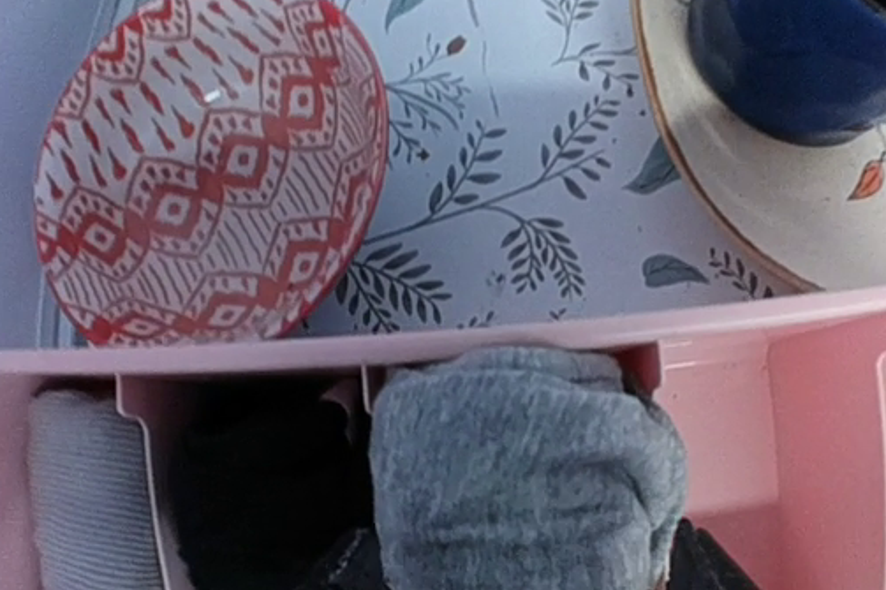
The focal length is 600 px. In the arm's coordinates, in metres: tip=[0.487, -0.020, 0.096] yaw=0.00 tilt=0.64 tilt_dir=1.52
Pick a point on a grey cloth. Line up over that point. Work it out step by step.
Grey cloth: at (532, 481)
Spot straight below the gripper: (527, 557)
Gap right in the image ≈ 0.001 m
Gap up in the image ≈ 0.014 m
Image right, in the arm's axes = (cos(yaw), sin(yaw)) = (cos(0.00), sin(0.00)) = (1.000, 0.000)
Image up, in the arm's axes = (-sin(yaw), cos(yaw)) = (0.000, 1.000)
Move = gap right × image right + gap up × image up = 0.001 × (1.000, 0.000) + 0.014 × (0.000, 1.000) = (0.001, 0.014) m
Target = tip + move = (0.487, -0.020) + (0.001, 0.014) = (0.488, -0.006) m
Distance to move = √(0.001² + 0.014²) = 0.014 m
Lined up before moving (within 0.02 m)? 0.014 < 0.02, so yes
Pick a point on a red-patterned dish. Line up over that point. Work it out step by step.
Red-patterned dish: at (210, 169)
Spot straight below the gripper: (527, 557)
Gap right in the image ≈ -0.108 m
Gap up in the image ≈ 0.098 m
Image right, in the arm's axes = (cos(yaw), sin(yaw)) = (cos(0.00), sin(0.00)) = (1.000, 0.000)
Image up, in the arm's axes = (-sin(yaw), cos(yaw)) = (0.000, 1.000)
Move = gap right × image right + gap up × image up = -0.108 × (1.000, 0.000) + 0.098 × (0.000, 1.000) = (-0.108, 0.098) m
Target = tip + move = (0.487, -0.020) + (-0.108, 0.098) = (0.379, 0.078) m
Distance to move = √((-0.108)² + 0.098²) = 0.146 m
Lined up before moving (within 0.02 m)? 0.146 ≥ 0.02, so no
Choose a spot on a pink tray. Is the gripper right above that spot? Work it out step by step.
Pink tray: at (879, 434)
Spot straight below the gripper: (527, 557)
Gap right in the image ≈ 0.088 m
Gap up in the image ≈ 0.013 m
Image right, in the arm's axes = (cos(yaw), sin(yaw)) = (cos(0.00), sin(0.00)) = (1.000, 0.000)
Image up, in the arm's axes = (-sin(yaw), cos(yaw)) = (0.000, 1.000)
Move = gap right × image right + gap up × image up = 0.088 × (1.000, 0.000) + 0.013 × (0.000, 1.000) = (0.088, 0.013) m
Target = tip + move = (0.487, -0.020) + (0.088, 0.013) = (0.575, -0.007) m
Distance to move = √(0.088² + 0.013²) = 0.089 m
Lined up (within 0.02 m)? 0.089 ≥ 0.02, so no
